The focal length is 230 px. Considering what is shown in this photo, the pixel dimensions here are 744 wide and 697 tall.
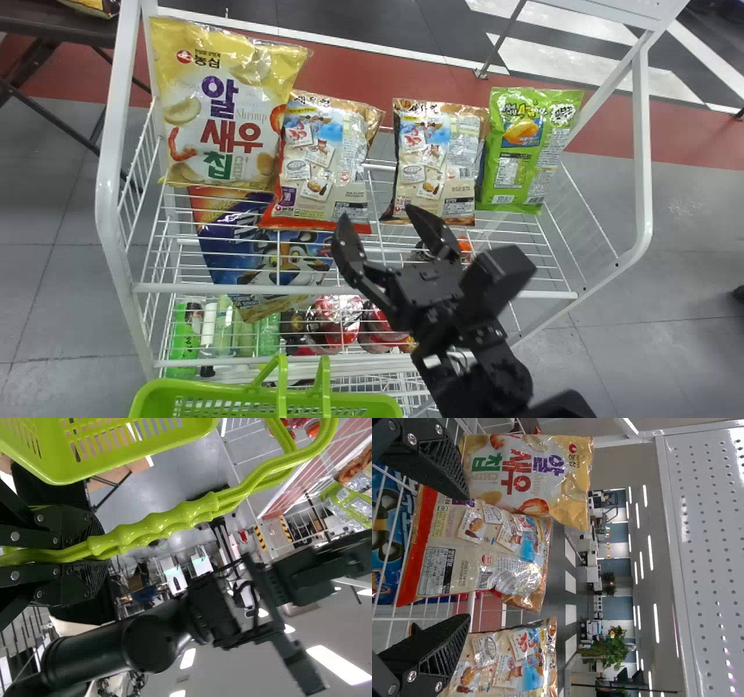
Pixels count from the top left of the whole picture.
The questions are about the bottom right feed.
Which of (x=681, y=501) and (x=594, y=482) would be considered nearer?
(x=681, y=501)

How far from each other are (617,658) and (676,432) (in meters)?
7.171

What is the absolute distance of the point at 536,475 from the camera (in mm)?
378

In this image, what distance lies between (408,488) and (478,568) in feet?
0.615

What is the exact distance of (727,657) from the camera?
314 millimetres

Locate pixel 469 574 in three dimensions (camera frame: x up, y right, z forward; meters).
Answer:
(-0.024, -0.117, 0.294)

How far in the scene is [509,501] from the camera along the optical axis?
368mm

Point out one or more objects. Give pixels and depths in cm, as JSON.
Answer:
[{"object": "white metal panel", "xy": [703, 558], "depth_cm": 35.2}]

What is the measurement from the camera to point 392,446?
0.317 feet

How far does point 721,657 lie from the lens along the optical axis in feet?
1.033

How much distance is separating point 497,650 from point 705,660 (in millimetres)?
287

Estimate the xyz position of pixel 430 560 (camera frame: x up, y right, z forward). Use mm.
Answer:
(-5, -161, 282)

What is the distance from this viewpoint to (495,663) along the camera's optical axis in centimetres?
29.3

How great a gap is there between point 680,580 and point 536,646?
240 mm

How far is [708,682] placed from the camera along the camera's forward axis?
12.19 inches

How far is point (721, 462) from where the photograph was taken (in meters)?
0.385

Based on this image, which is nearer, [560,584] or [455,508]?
[455,508]

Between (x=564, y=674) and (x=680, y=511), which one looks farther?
(x=564, y=674)
